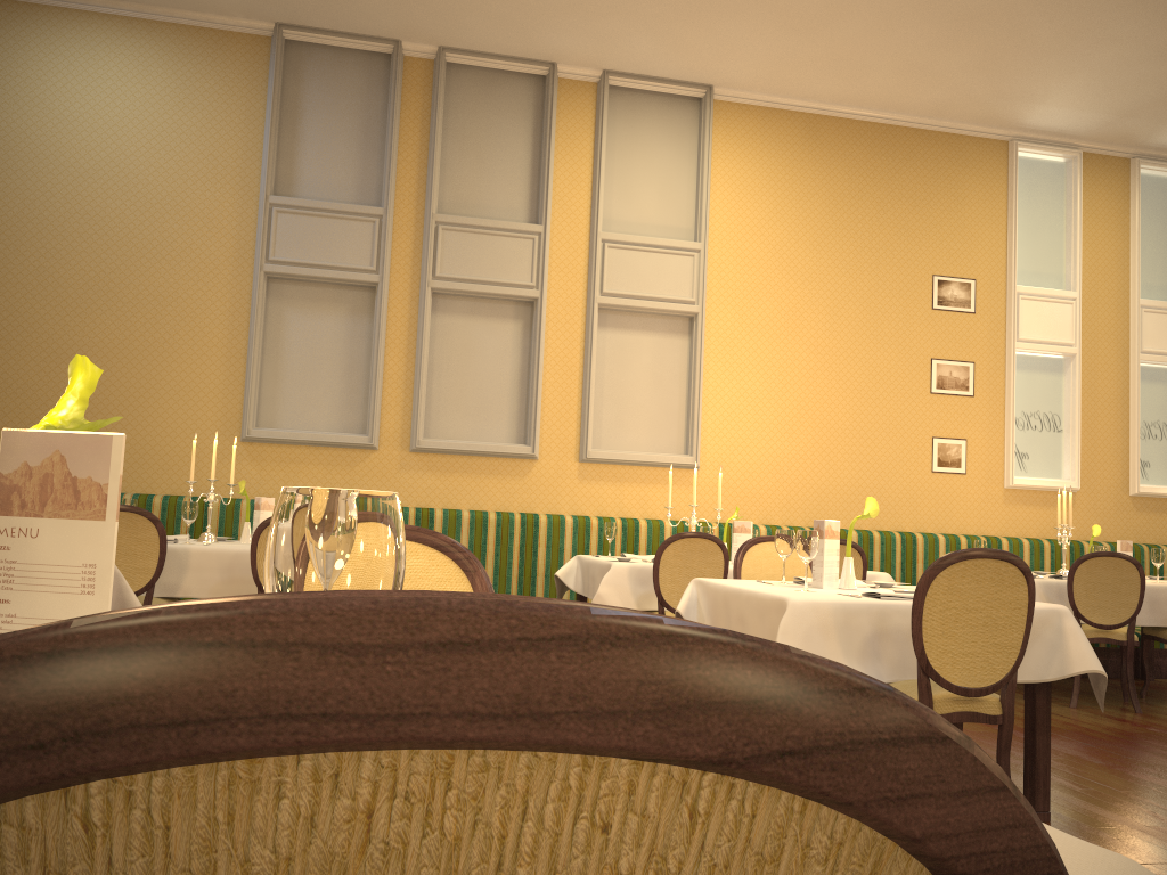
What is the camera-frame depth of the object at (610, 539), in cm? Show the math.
Edges: (611, 517), (611, 556)
Actual size across the view ~ 25.1 cm
Apparent size = 556 - 517 = 39 px
Focal length ~ 1010 px
Distance = focal length * actual size / apparent size = 1010 * 25.1 / 39 = 650.0 cm
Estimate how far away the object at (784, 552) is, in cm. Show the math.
Edges: (785, 529), (785, 583)
Actual size across the view ~ 22.7 cm
Apparent size = 583 - 529 = 54 px
Distance = focal length * actual size / apparent size = 1010 * 22.7 / 54 = 424.6 cm
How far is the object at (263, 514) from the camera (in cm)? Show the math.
Edges: (257, 496), (252, 538)
Actual size across the view ~ 24.0 cm
Apparent size = sqrt((257 - 252)**2 + (538 - 496)**2) = 42 px
Distance = focal length * actual size / apparent size = 1010 * 24.0 / 42 = 577.1 cm
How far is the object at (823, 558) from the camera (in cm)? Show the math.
Edges: (827, 518), (824, 589)
Actual size across the view ~ 28.6 cm
Apparent size = sqrt((827 - 824)**2 + (589 - 518)**2) = 71 px
Distance = focal length * actual size / apparent size = 1010 * 28.6 / 71 = 406.8 cm
